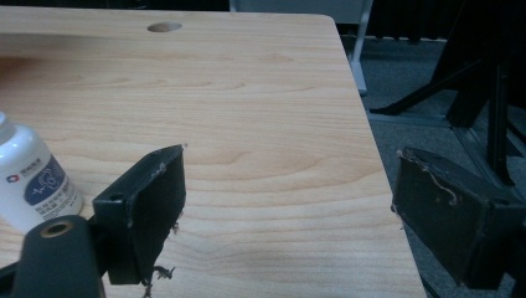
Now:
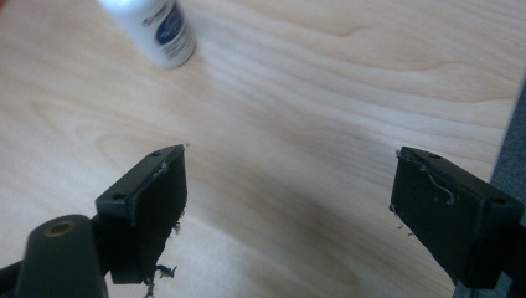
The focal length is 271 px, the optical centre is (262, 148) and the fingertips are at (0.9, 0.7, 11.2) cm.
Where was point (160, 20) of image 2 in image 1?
[29, 176]
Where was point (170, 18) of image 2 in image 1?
[44, 174]
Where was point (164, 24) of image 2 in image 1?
[35, 180]
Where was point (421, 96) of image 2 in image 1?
[313, 188]
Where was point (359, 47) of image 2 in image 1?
[246, 167]
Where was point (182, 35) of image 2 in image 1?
[62, 193]
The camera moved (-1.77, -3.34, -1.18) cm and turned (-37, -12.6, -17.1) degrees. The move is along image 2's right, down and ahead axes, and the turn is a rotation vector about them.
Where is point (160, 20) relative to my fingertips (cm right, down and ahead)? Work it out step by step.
Match in image 1: (29, 176)
Lens distortion: small
With the camera's turn undone = (29, 176) rotated by (37, 12.6, 17.1) degrees = (108, -75)
Parallax in y = -75 - 20 = -95 px
Pixels from centre = -75 - 148 = -223 px
Depth = (focal length * move down - pixels from centre * move ahead) / parallax = (271 * (-3.34) - (-223) * (-1.18)) / (-95) = (-905.14 - 263.14) / (-95) = -1168.28 / (-95) = 12.3 cm
Right of the camera = (x - centre x) * depth / focal length = (160 - 262) * 12.3 / 271 = -4.6 cm
Down from the camera = (y - centre y) * depth / focal length = (20 - 148) * 12.3 / 271 = -5.8 cm
From the fingertips = (right, down, depth) - fingertips = (-4.6, -5.8, 12.3) - (0.9, 0.7, 11.2) = (-5.5, -6.5, 1.1) cm
If I closed now, would that point be between the fingertips? no
